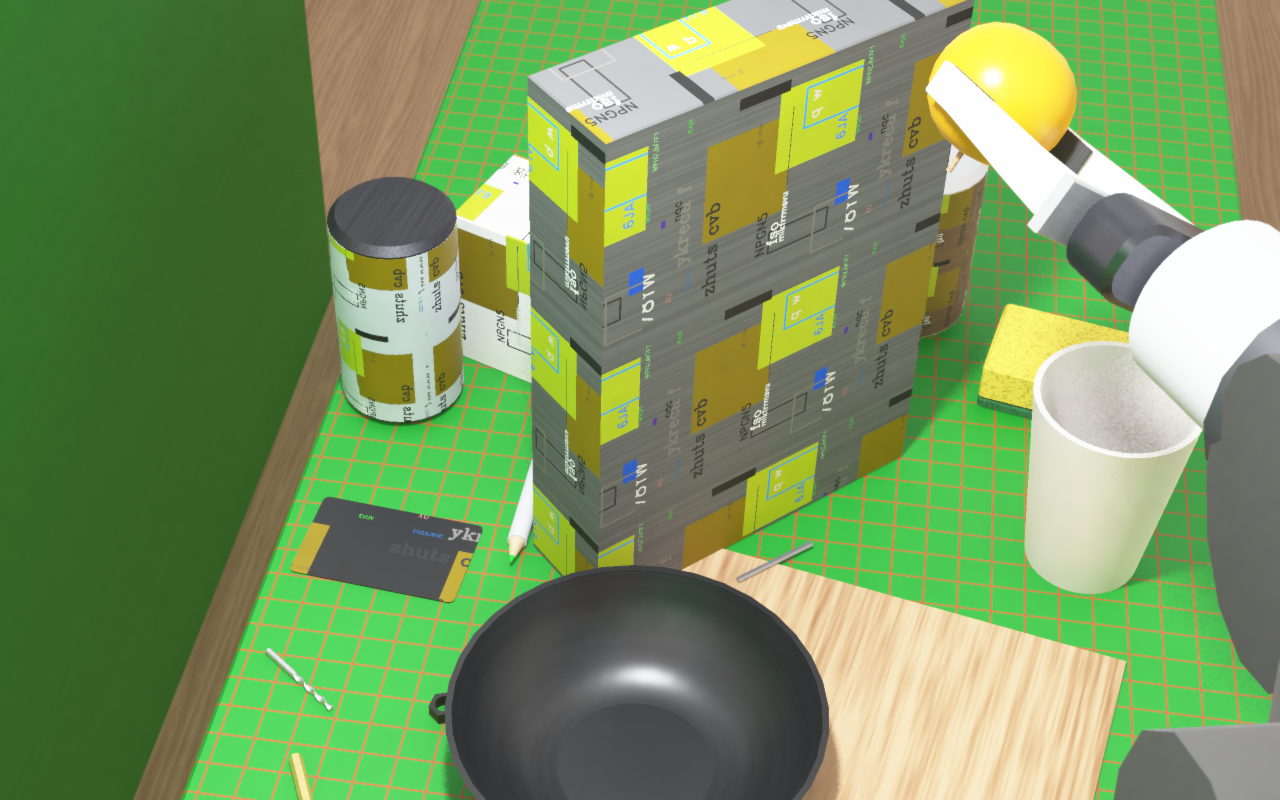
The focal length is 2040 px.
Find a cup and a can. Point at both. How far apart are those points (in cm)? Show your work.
Cup: at (1091, 486), depth ~ 96.4 cm
Can: at (397, 298), depth ~ 103.8 cm
Gap in the image plane ~ 34.9 cm
Depth gap = 103.8 - 96.4 = 7.4 cm
Distance = sqrt(gap in the image plane**2 + depth gap**2) = sqrt(34.9**2 + 7.4**2) = 35.7 cm
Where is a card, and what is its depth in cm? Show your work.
Location: (387, 549)
Opposite edges: (307, 533), (468, 565)
Apparent span = sqrt((468 - 307)**2 + (565 - 533)**2) = 164 px
Actual span ~ 8.5 cm
Depth = focal length * actual span / apparent span = 2040 * 8.5 / 164 = 105.7 cm
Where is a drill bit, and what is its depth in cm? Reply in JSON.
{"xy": [296, 677], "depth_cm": 97.0}
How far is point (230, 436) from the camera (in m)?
1.807
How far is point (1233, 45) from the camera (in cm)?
251.0
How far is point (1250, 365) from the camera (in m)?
0.643
